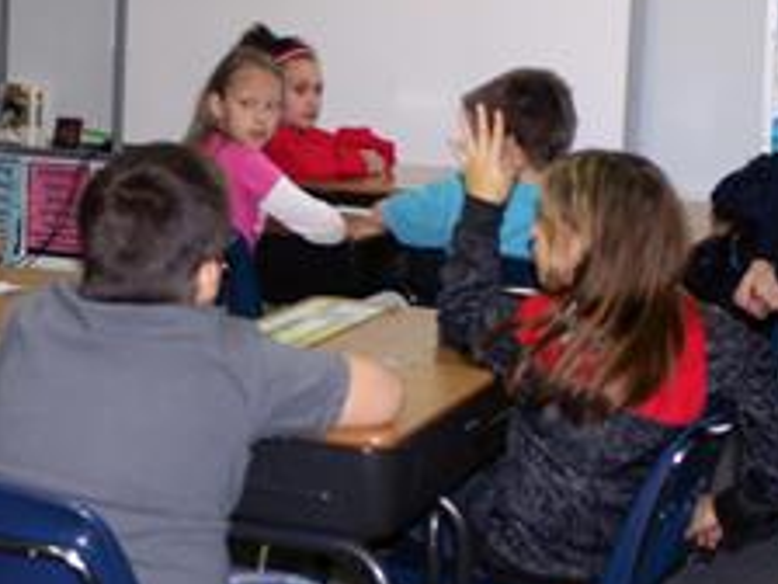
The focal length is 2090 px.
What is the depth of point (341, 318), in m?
3.153
